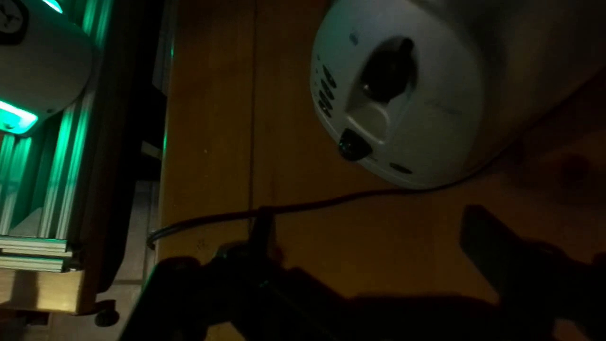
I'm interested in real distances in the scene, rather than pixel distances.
Prompt: Please compute the straight-line distance between the spot at pixel (365, 85) and the spot at pixel (449, 195). Reply in plain English.
Response: roughly 16.6 cm

Prompt: What's the depth to the spot at pixel (365, 85)? Reply in plain English.
Response: The depth is 16.0 cm.

Prompt: How far does the camera sit from the spot at pixel (166, 176)? Reply in plain English.
Response: Estimated at 31.0 cm.

Prompt: distance from camera to the spot at pixel (412, 288)? Reply in plain English.
Response: About 27.5 cm from the camera.

